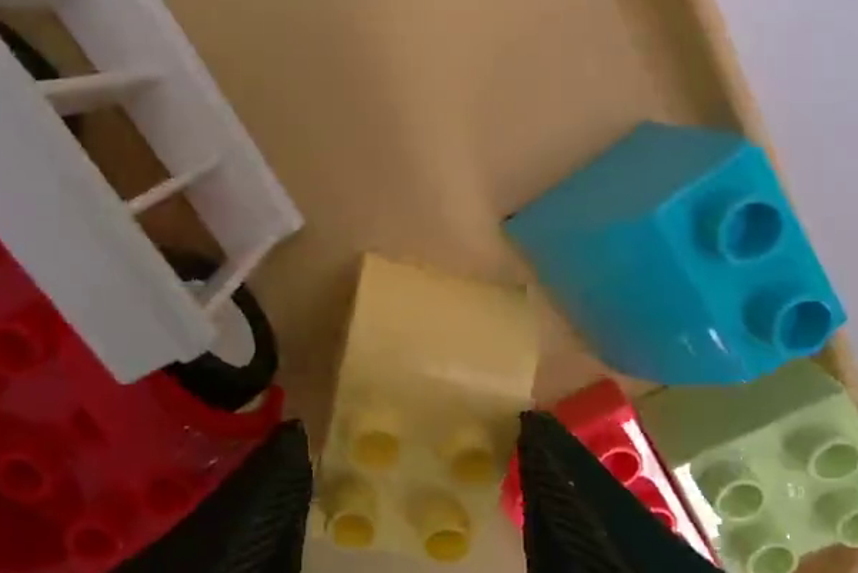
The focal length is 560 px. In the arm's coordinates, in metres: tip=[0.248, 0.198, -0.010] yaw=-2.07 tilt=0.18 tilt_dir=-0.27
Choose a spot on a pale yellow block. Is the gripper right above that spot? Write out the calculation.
Pale yellow block: at (437, 340)
Where the gripper would land: (416, 446)
Gap right in the image: about 0.003 m
Gap up in the image: about 0.020 m
Image right, in the arm's axes = (cos(yaw), sin(yaw)) = (cos(-2.07), sin(-2.07)) = (-0.479, -0.878)
Image up, in the arm's axes = (-sin(yaw), cos(yaw)) = (0.878, -0.479)
Move = gap right * image right + gap up * image up = 0.003 * (-0.479, -0.878) + 0.020 * (0.878, -0.479) = (0.016, -0.012) m
New position = tip + move = (0.248, 0.198) + (0.016, -0.012) = (0.264, 0.186) m
Distance to move = sqrt(0.016^2 + (-0.012)^2) = 0.02000 m
Lined up (within 0.02 m)? 0.02000 >= 0.02, so no
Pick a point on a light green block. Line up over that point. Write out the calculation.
Light green block: at (765, 455)
Where the gripper would land: (416, 446)
Gap right in the image: about 0.061 m
Gap up in the image: about -0.004 m
Image right, in the arm's axes = (cos(yaw), sin(yaw)) = (cos(-2.07), sin(-2.07)) = (-0.479, -0.878)
Image up, in the arm's axes = (-sin(yaw), cos(yaw)) = (0.878, -0.479)
Move = gap right * image right + gap up * image up = 0.061 * (-0.479, -0.878) + (-0.004) * (0.878, -0.479) = (-0.033, -0.052) m
New position = tip + move = (0.248, 0.198) + (-0.033, -0.052) = (0.215, 0.146) m
Distance to move = sqrt((-0.033)^2 + (-0.052)^2) = 0.062 m
Lined up before moving (within 0.02 m)? 0.062 >= 0.02, so no
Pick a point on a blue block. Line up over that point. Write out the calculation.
Blue block: at (658, 255)
Where the gripper would land: (416, 446)
Gap right in the image: about 0.034 m
Gap up in the image: about 0.037 m
Image right, in the arm's axes = (cos(yaw), sin(yaw)) = (cos(-2.07), sin(-2.07)) = (-0.479, -0.878)
Image up, in the arm's axes = (-sin(yaw), cos(yaw)) = (0.878, -0.479)
Move = gap right * image right + gap up * image up = 0.034 * (-0.479, -0.878) + 0.037 * (0.878, -0.479) = (0.016, -0.048) m
New position = tip + move = (0.248, 0.198) + (0.016, -0.048) = (0.264, 0.150) m
Distance to move = sqrt(0.016^2 + (-0.048)^2) = 0.051 m
Lined up before moving (within 0.02 m)? 0.051 >= 0.02, so no
